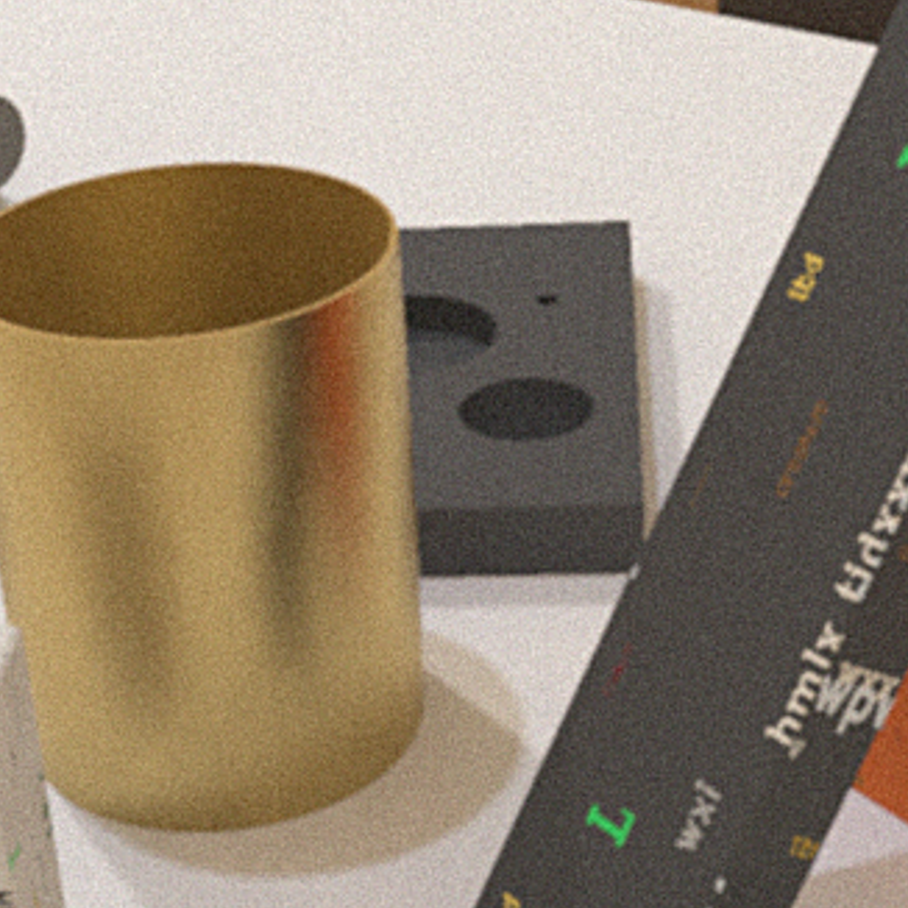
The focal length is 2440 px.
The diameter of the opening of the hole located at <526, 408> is 3.3 cm.
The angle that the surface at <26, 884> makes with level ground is 90°.
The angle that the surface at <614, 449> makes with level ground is 0°.
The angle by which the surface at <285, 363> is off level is 90°.
